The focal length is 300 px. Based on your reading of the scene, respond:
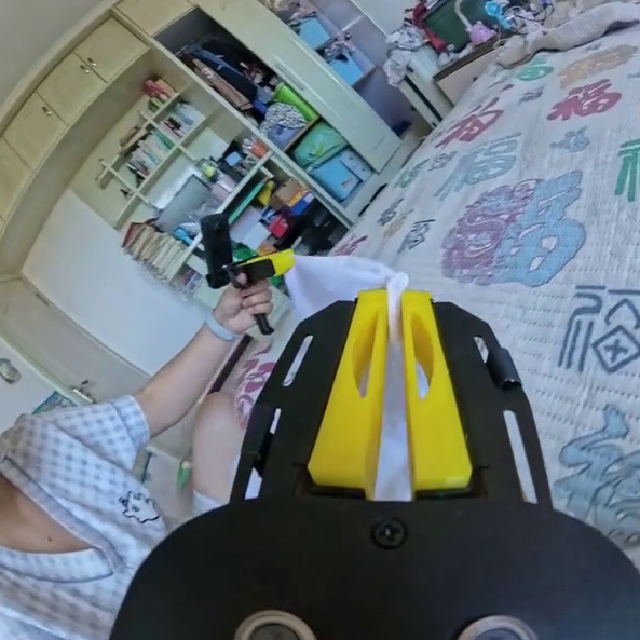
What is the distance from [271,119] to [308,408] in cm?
265.9

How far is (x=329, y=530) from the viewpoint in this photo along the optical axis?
48 mm

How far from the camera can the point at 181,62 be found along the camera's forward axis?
180.0cm

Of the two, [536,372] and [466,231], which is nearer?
[536,372]

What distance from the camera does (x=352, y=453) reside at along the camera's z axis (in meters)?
0.066

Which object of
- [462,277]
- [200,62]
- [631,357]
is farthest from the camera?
[200,62]

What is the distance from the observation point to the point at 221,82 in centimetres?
188.4

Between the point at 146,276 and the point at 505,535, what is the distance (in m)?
3.064

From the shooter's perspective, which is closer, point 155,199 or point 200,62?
point 200,62

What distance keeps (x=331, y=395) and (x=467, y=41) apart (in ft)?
7.162

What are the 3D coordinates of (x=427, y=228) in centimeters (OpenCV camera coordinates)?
(16.9, -14.8, 44.8)

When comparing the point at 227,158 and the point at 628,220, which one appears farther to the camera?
the point at 227,158

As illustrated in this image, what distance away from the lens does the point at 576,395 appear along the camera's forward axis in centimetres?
15.4

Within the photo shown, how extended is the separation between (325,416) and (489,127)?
68.6cm

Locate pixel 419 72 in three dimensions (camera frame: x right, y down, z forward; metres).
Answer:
(0.553, -1.601, 1.481)

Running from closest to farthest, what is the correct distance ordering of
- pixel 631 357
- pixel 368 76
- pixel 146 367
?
pixel 631 357, pixel 368 76, pixel 146 367

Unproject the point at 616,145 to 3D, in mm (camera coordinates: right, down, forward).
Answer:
(333, -206, 196)

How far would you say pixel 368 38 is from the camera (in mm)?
1969

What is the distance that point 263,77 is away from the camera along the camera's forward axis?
2146 millimetres

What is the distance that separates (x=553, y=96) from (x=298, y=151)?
2.277 m

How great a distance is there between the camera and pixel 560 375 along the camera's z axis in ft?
0.567

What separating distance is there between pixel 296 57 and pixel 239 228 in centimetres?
151.0

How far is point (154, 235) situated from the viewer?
6.776 ft
